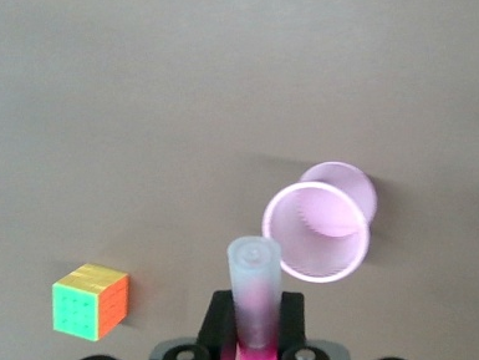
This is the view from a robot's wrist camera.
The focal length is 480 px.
What depth would a depth sensor at the camera report for the pink marker?
[A] 7 cm [B] 4 cm [C] 14 cm
Answer: [C]
Teleop here, how wide is the colour cube so I can set the jaws?
[A] 14 cm [B] 8 cm
Answer: [B]
Work out how far the pink marker at column 256, row 293 is from the pink cup at column 317, row 226.
[A] 17 cm [B] 8 cm [C] 36 cm
Answer: [C]
